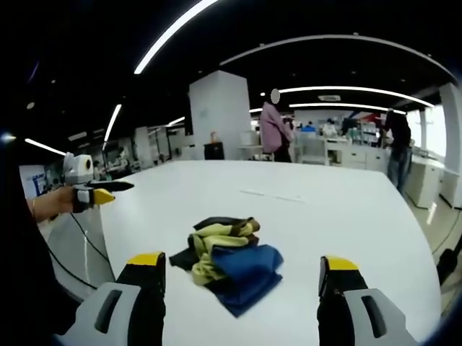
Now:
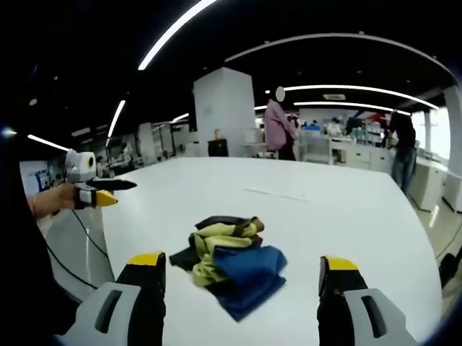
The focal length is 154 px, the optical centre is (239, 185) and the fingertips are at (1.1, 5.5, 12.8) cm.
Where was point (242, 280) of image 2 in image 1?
[240, 277]
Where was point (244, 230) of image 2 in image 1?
[240, 230]
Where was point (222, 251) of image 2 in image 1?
[220, 250]
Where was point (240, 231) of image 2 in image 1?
[237, 230]
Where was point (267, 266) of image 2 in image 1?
[263, 264]
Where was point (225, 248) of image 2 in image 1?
[223, 247]
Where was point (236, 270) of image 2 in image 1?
[233, 268]
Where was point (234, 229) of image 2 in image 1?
[231, 229]
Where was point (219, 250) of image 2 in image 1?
[217, 249]
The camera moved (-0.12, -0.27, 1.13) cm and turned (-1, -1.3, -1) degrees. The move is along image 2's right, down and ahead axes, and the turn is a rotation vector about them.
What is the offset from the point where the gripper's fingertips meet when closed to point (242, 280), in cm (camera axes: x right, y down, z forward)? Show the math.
In image 1: (240, 277)
Lens distortion: too large to triangulate
Depth ≈ 19.8 cm
Right of the camera ≈ 0.5 cm
Down from the camera ≈ 14.0 cm
Offset = (right, down, depth) − fingertips = (0.5, 14.0, 19.8) − (1.1, 5.5, 12.8) = (-0.6, 8.5, 7.0) cm
Is that point where the fingertips would close? no
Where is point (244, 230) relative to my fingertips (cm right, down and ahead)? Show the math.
In image 1: (240, 230)
Lens distortion: small
Corrected for the turn = (240, 230) rotated by (1, 1.3, 1) degrees = (243, 227)
Parallax in y = 227 − 230 = -3 px, too small to triangulate
Depth ≈ 26.8 cm
Right of the camera ≈ 0.8 cm
Down from the camera ≈ 8.0 cm
Offset = (right, down, depth) − fingertips = (0.8, 8.0, 26.8) − (1.1, 5.5, 12.8) = (-0.3, 2.5, 14.0) cm
Is that point where the fingertips would close? no
